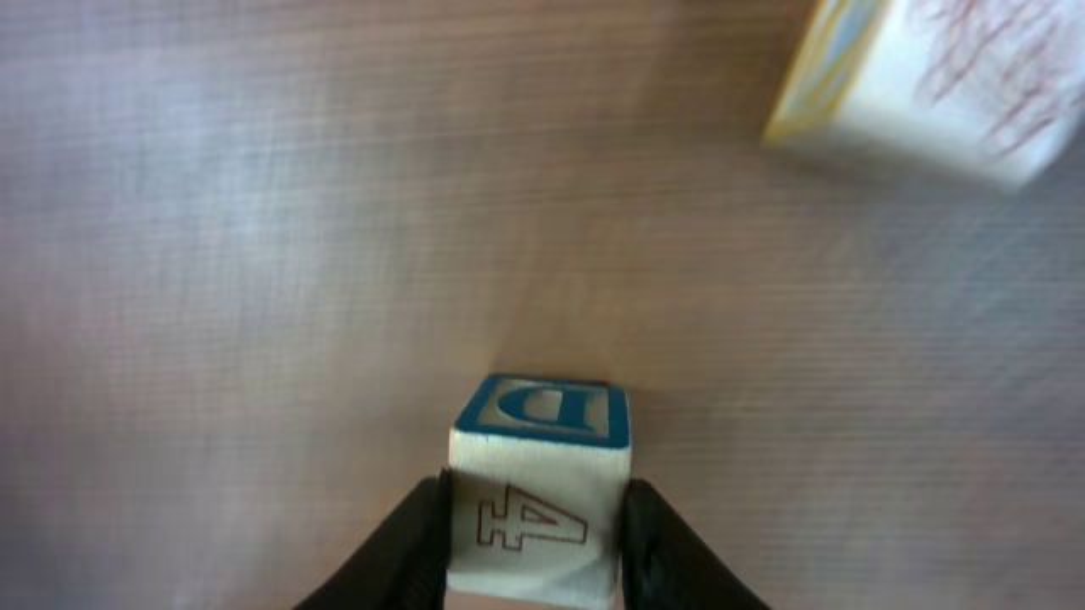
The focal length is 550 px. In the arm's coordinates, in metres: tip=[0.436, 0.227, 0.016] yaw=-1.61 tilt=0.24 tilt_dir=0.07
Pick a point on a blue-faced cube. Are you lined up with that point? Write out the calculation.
Blue-faced cube: pixel (539, 446)
Where the gripper would land: (536, 504)
Gap right in the picture ≈ 0.001 m
Gap up in the picture ≈ 0.013 m
Picture right, in the arm's axes = (cos(yaw), sin(yaw)) = (cos(-1.61), sin(-1.61)) = (-0.039, -0.999)
Picture up, in the arm's axes = (-sin(yaw), cos(yaw)) = (0.999, -0.039)
Move = gap right * picture right + gap up * picture up = 0.001 * (-0.039, -0.999) + 0.013 * (0.999, -0.039) = (0.013, -0.002) m
Target = tip + move = (0.436, 0.227) + (0.013, -0.002) = (0.449, 0.225) m
Length of the move = sqrt(0.013^2 + (-0.002)^2) = 0.013 m
Lined up (within 0.02 m)? 0.013 < 0.02, so yes
